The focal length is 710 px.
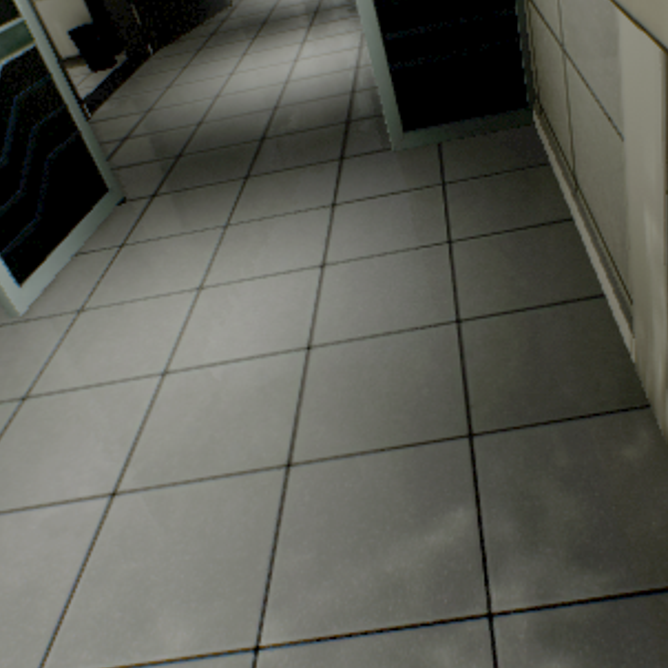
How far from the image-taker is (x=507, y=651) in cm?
142

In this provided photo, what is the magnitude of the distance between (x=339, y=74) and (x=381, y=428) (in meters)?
3.37

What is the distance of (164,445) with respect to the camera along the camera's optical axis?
2.21 meters

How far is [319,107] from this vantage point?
14.0 ft

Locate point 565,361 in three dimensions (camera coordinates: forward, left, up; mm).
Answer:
(1984, -673, -75)

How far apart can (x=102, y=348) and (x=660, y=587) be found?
2.04 m

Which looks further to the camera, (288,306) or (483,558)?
(288,306)

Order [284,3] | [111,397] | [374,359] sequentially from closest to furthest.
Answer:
[374,359]
[111,397]
[284,3]

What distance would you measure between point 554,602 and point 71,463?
4.82 feet

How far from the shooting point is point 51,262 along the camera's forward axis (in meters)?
3.27

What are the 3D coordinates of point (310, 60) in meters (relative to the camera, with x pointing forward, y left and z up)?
(5.12, 0.15, 2.03)

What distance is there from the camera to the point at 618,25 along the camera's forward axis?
4.36 feet

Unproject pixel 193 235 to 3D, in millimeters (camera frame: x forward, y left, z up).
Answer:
(3286, 612, 460)

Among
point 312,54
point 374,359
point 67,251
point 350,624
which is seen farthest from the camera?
point 312,54

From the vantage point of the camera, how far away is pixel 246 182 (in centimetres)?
362

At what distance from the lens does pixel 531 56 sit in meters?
3.04

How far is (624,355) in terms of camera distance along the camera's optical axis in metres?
1.93

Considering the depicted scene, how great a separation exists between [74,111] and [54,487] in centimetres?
203

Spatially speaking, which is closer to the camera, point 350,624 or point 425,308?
point 350,624

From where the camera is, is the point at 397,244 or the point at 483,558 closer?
the point at 483,558

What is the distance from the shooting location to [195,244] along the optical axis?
3.21 meters

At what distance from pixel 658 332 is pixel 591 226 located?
86cm

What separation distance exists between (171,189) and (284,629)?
269cm
